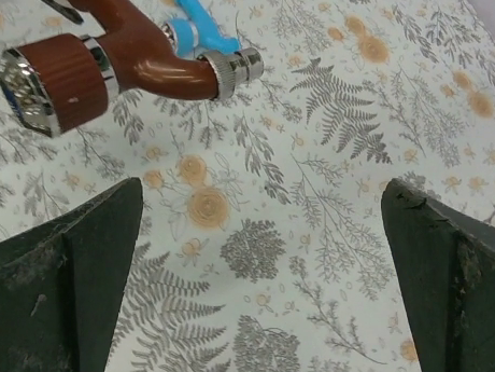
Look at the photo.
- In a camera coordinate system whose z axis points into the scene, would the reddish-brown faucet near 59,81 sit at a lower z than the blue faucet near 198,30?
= yes
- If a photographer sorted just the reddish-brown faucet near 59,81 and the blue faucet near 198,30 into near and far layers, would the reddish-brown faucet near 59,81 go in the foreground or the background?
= the foreground
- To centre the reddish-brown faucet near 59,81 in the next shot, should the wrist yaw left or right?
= left
